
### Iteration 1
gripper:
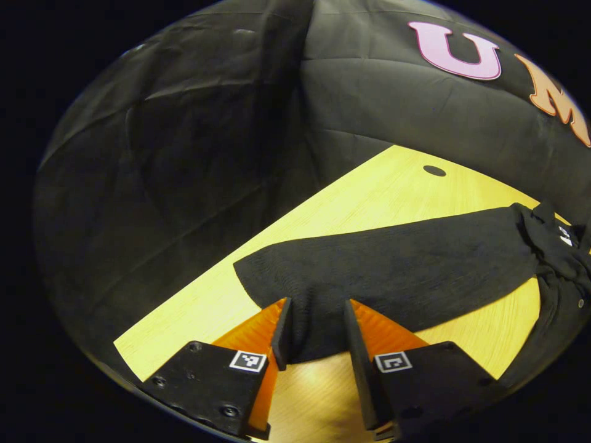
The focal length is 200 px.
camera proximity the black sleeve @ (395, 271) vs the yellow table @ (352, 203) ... The black sleeve.
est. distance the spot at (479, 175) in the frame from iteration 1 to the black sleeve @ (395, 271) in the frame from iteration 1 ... 0.442 m.
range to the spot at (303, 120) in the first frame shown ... 0.664 m.

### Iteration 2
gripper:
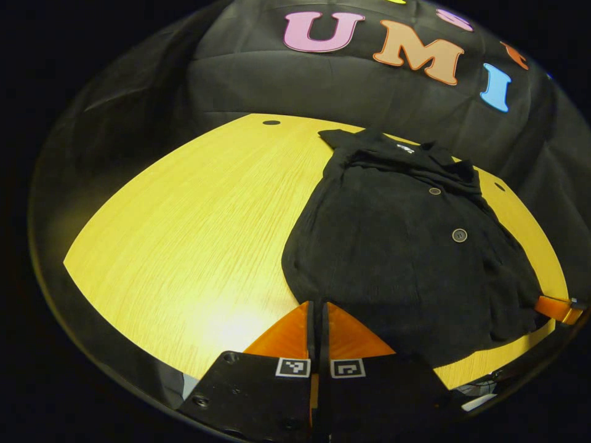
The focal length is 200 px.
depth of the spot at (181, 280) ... 0.153 m.
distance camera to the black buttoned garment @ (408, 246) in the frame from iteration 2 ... 0.190 m.

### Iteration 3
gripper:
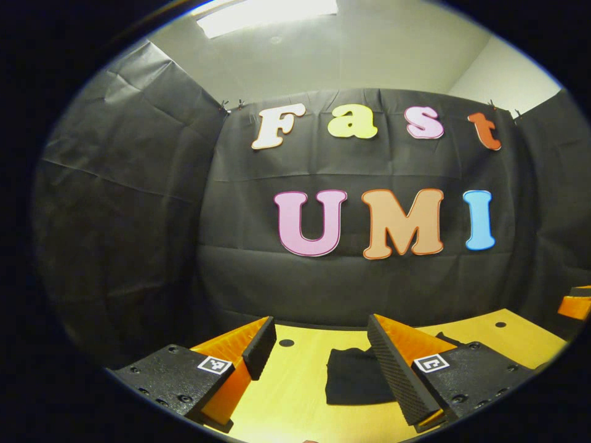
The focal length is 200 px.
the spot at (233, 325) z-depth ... 0.797 m.
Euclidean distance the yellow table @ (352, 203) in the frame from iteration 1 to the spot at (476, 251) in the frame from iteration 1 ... 0.183 m.
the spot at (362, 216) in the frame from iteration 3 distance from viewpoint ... 0.692 m.
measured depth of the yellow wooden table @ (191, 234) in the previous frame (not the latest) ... 0.194 m.
